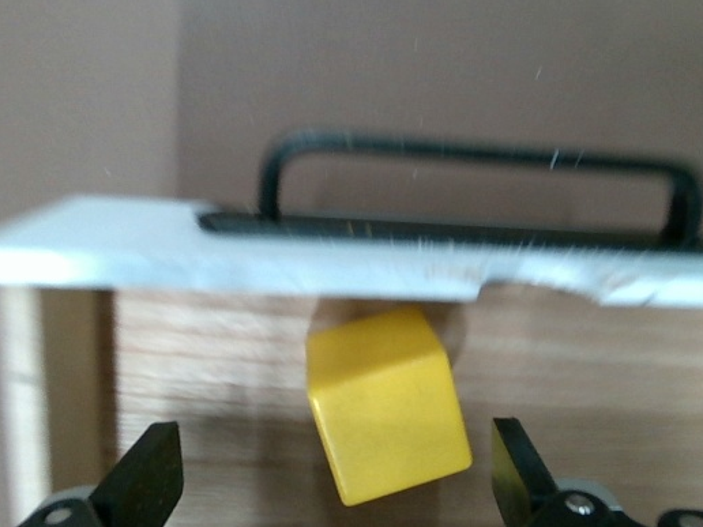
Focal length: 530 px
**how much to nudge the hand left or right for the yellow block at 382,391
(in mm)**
right: 14 millimetres

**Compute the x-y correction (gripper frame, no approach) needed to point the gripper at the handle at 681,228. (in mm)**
right: 124 millimetres, then up: 59 millimetres

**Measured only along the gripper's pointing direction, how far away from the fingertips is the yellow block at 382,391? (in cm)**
~1.1 centimetres

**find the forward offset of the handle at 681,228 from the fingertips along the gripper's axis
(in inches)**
~1.3 inches

